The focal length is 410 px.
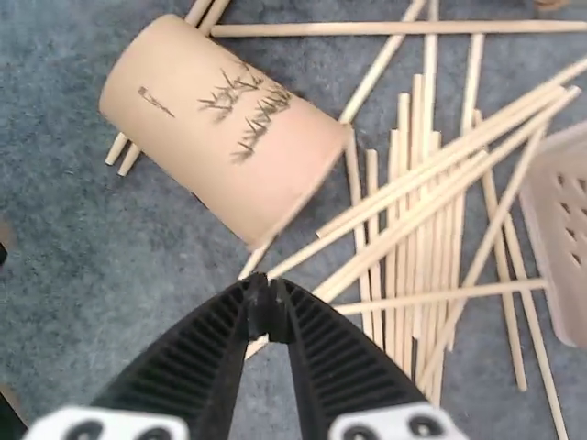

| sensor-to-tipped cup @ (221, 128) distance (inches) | 6.3 |
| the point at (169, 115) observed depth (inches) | 6.3 |
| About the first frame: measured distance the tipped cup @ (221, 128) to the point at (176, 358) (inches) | 3.7 |
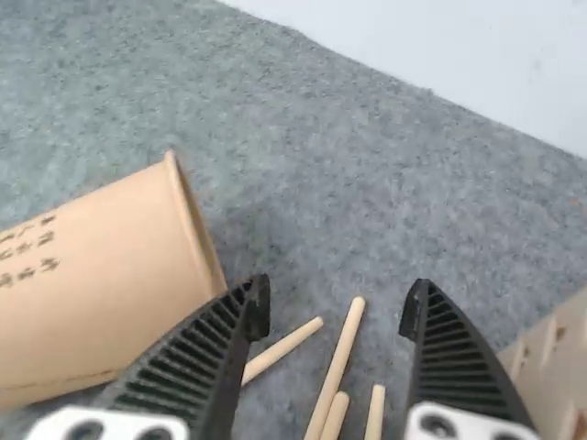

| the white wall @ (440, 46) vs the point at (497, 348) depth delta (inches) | 2.6 |
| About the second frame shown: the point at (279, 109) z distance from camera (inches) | 10.0 |
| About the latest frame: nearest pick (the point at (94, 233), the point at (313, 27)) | point at (94, 233) |
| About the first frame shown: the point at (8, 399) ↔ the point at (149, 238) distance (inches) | 5.2 |
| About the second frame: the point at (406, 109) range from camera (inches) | 10.4 |
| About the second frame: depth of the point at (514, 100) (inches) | 9.7 |
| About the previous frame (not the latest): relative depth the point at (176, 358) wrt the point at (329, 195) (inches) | -5.6 |
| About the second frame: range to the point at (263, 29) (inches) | 11.8 |
